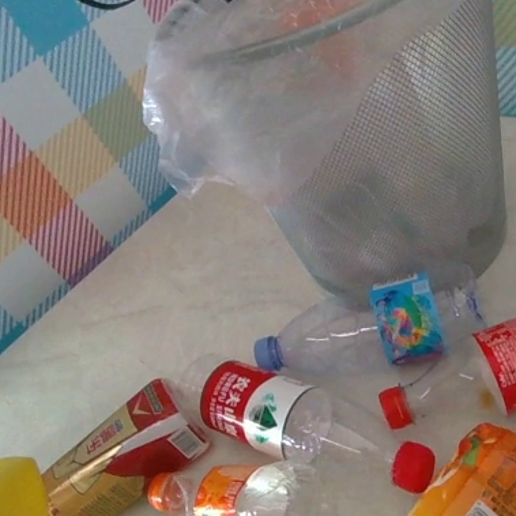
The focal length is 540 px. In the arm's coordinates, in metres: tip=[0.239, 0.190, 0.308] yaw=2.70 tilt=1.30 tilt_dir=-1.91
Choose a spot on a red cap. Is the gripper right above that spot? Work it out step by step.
Red cap: at (413, 464)
Spot straight below the gripper: below the picture
Offset right in the picture: about -0.015 m
Offset up in the picture: about 0.133 m
Picture right, in the arm's axes = (cos(yaw), sin(yaw)) = (cos(2.70), sin(2.70)) = (-0.904, 0.427)
Picture up, in the arm's axes = (-sin(yaw), cos(yaw)) = (-0.427, -0.904)
Move = offset right * picture right + offset up * picture up = -0.015 * (-0.904, 0.427) + 0.133 * (-0.427, -0.904) = (-0.043, -0.127) m
New position = tip + move = (0.239, 0.190) + (-0.043, -0.127) = (0.196, 0.063) m
Distance to move = sqrt((-0.043)^2 + (-0.127)^2) = 0.134 m
Lined up (within 0.02 m)? 0.134 >= 0.02, so no
